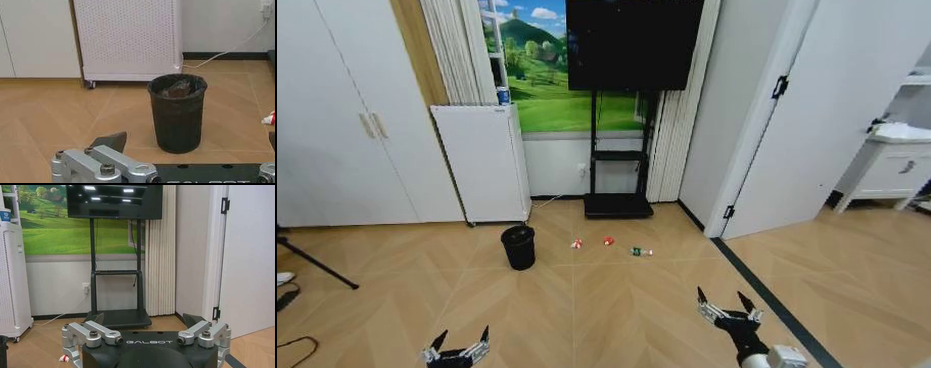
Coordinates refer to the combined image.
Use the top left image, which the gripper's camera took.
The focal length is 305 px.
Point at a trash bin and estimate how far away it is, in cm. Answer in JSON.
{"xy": [178, 112], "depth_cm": 112.9}
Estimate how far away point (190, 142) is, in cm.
122.2
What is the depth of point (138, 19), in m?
1.611
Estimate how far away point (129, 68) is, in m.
1.737
